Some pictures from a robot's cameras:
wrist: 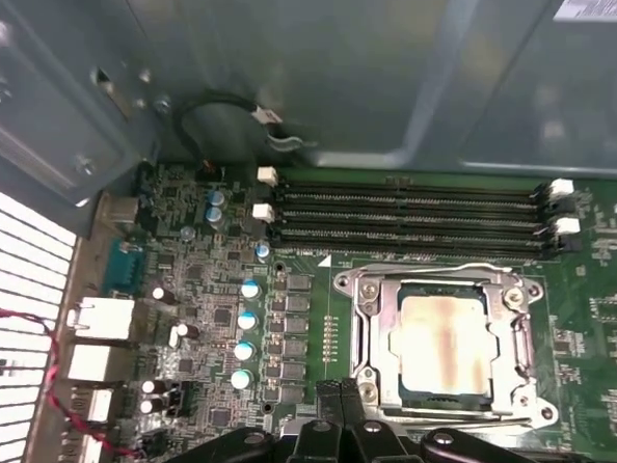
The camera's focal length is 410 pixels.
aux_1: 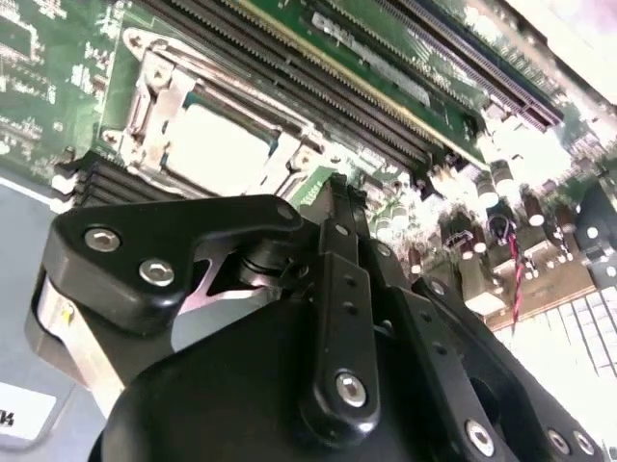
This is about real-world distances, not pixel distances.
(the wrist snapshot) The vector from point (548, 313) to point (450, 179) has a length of 8.2 cm.
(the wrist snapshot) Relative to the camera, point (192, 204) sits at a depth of 22.2 cm.
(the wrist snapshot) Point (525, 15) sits 12.8 cm from the camera.
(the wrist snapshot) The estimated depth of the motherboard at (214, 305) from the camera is 20.3 cm.
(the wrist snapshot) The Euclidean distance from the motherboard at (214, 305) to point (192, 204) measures 5.7 cm.
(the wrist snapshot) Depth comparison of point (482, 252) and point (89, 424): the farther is point (482, 252).
